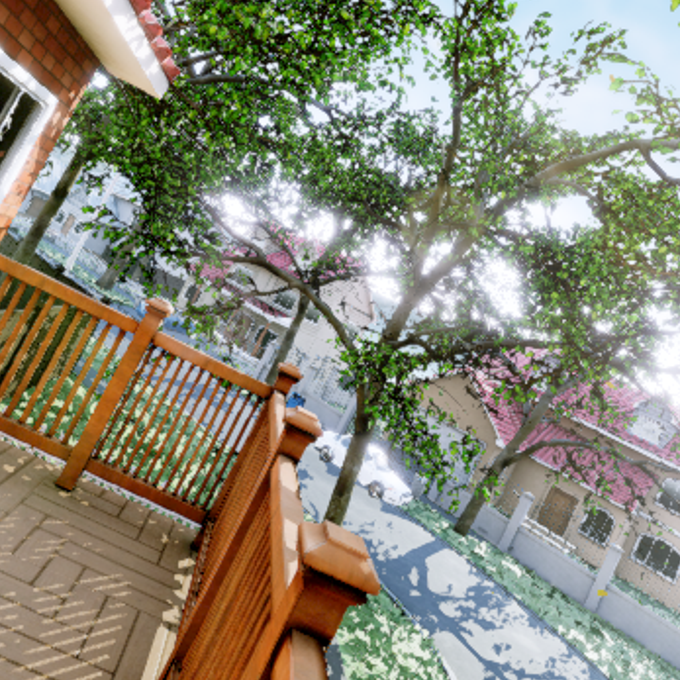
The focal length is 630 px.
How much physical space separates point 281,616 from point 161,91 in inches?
251

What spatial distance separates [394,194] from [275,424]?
13.9 metres

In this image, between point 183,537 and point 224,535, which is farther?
point 183,537

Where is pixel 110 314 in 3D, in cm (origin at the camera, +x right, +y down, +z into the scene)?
(-124, -16, 339)

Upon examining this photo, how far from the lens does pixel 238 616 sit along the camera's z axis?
5.59 feet

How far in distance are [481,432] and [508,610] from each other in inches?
538

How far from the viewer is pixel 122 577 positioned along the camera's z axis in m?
2.96

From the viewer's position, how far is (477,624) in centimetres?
1752

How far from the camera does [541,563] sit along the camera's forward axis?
85.6 feet

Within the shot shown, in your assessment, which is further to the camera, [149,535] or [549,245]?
[549,245]

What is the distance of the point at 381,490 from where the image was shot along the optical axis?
24.7 m

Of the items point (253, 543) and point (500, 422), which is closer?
point (253, 543)

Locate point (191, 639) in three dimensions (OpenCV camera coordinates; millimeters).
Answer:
(-503, 985, 2263)

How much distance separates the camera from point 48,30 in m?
4.89

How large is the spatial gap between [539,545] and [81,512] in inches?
1014

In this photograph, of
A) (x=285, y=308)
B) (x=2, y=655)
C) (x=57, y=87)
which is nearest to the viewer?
(x=2, y=655)

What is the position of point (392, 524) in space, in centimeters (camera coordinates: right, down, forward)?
(182, 614, 2269)

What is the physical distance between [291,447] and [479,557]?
23.8m

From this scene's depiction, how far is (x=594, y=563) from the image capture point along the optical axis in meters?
32.5

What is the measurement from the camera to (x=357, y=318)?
4713cm

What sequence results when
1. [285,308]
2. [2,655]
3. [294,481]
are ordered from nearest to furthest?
1. [294,481]
2. [2,655]
3. [285,308]

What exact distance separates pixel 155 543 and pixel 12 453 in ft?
3.12

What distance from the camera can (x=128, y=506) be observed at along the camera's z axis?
12.0 ft
